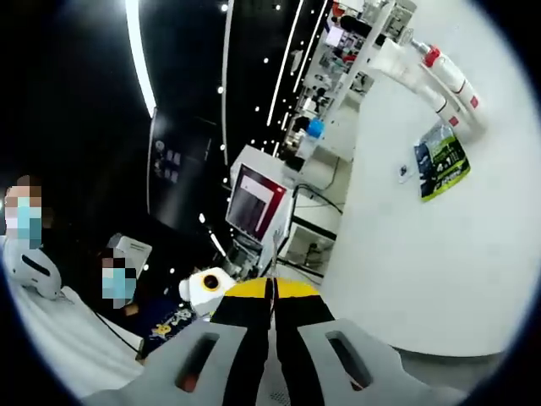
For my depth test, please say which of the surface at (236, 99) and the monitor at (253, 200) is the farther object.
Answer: the surface at (236, 99)
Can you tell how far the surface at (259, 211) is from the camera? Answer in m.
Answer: 0.79 m
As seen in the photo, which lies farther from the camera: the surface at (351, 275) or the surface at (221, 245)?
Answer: the surface at (221, 245)
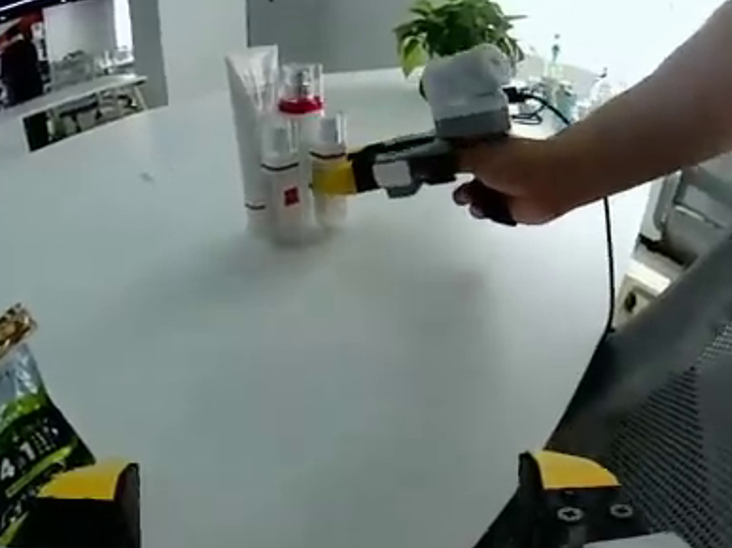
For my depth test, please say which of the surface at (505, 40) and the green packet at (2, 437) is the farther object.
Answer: the surface at (505, 40)
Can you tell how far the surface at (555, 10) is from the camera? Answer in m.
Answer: 1.77 m
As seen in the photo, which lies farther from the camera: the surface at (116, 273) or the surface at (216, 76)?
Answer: the surface at (216, 76)
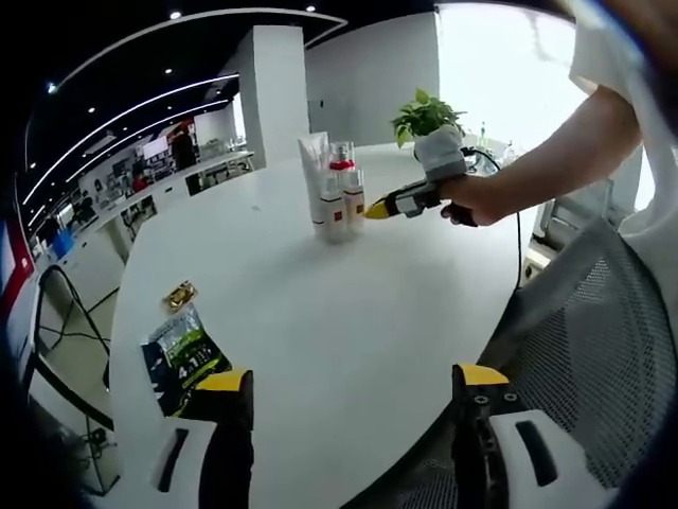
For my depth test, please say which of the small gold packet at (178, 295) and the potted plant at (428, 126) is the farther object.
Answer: the potted plant
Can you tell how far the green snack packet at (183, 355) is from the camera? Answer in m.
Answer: 0.20 m
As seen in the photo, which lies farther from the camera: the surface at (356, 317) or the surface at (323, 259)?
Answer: the surface at (323, 259)
